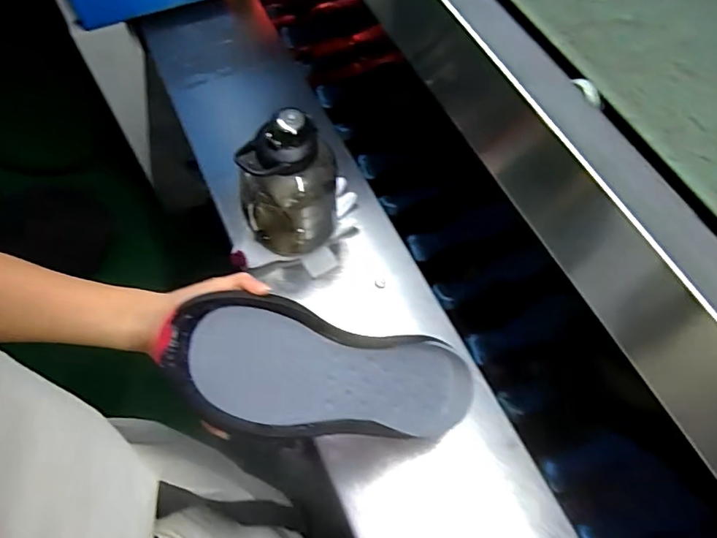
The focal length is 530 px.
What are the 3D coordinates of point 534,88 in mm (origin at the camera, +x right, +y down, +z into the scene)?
(129, -133, 391)

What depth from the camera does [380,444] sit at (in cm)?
66.2

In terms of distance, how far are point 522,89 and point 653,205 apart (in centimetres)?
12.5

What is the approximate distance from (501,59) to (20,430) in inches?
15.51

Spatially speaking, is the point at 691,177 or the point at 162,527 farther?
the point at 162,527

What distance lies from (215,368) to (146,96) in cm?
84.4

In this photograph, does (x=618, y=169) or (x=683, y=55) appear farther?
(x=683, y=55)

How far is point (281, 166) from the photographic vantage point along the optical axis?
0.622 m

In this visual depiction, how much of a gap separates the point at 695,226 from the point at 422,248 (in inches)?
20.93

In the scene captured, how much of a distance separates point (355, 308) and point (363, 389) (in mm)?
223

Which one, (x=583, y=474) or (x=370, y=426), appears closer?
(x=370, y=426)

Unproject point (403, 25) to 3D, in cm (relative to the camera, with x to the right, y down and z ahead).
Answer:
(5.4, -29.2, 63.8)

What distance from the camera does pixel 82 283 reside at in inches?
17.66

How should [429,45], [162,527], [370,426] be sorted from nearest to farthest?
1. [162,527]
2. [370,426]
3. [429,45]

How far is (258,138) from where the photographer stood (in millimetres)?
623

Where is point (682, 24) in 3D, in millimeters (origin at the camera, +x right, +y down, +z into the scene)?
(264, -199, 433)

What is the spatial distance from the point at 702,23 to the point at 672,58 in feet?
0.167

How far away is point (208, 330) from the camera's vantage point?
45.2 cm

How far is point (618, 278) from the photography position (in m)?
0.642

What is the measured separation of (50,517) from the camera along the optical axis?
0.254 m

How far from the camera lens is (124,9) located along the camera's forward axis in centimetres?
100.6

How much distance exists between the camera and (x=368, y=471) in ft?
2.159

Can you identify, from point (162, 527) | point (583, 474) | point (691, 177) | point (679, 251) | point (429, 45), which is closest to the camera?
point (679, 251)
